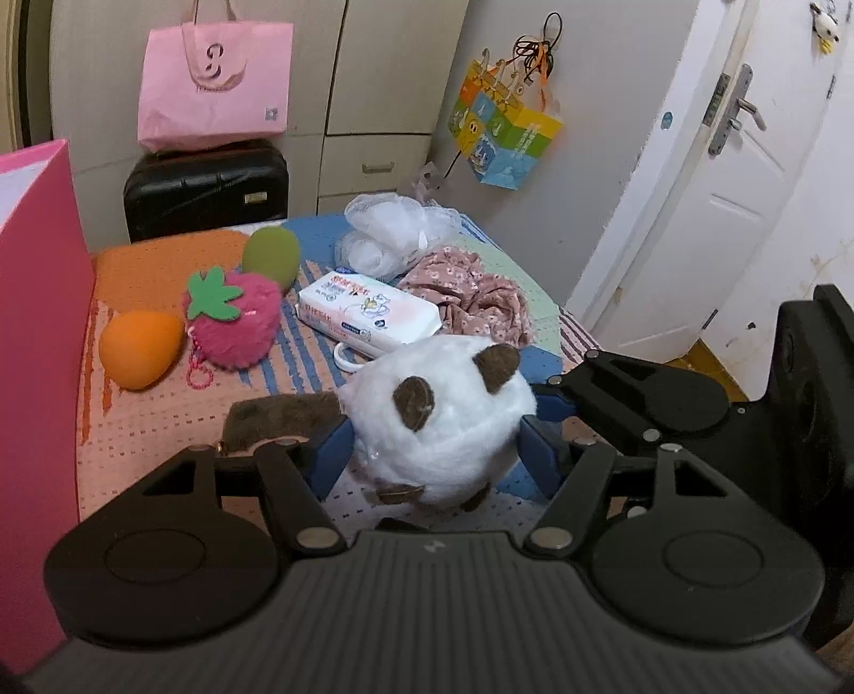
Prompt: Smaller in real life: the white plush at pixel x=464, y=449 or the orange plush at pixel x=140, y=343?
(A) the white plush
(B) the orange plush
Response: (B)

Prompt: The camera is staying still. Which way should the purple plush at pixel x=238, y=343 move so it's centred from side to side in the photo?
(A) left
(B) right
Response: (B)

Prompt: Down or up in the picture: which way must the white plush at pixel x=464, y=449 go to end up at the orange plush at pixel x=140, y=343?
(A) down
(B) up
Response: (B)

